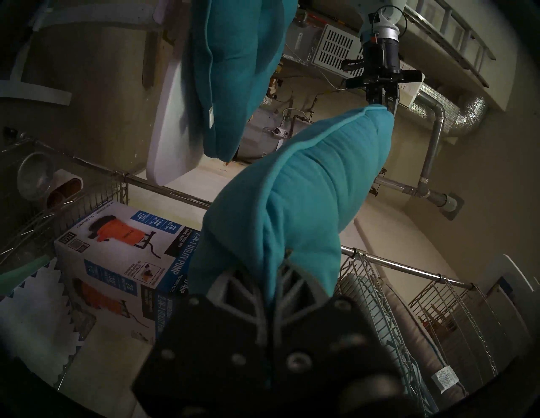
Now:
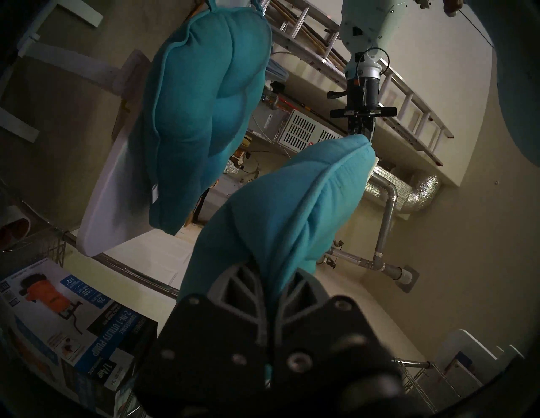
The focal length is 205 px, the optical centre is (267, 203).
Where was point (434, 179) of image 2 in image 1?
[481, 100]
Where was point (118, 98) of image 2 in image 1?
[142, 44]
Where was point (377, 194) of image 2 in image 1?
[424, 115]
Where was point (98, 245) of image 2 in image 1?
[166, 174]
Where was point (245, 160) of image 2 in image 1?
[278, 88]
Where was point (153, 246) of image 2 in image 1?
[201, 186]
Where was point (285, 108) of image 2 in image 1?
[316, 24]
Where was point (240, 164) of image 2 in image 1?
[272, 93]
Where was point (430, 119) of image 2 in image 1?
[472, 37]
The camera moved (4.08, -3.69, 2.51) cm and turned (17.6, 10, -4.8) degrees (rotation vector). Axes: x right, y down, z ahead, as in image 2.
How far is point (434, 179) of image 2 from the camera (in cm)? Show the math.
In image 1: (481, 100)
Lens distortion: too large to triangulate
Depth by eye ≈ 224.7 cm
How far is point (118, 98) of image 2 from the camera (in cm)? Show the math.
In image 1: (142, 44)
Lens distortion: too large to triangulate
Depth by eye ≈ 108.9 cm
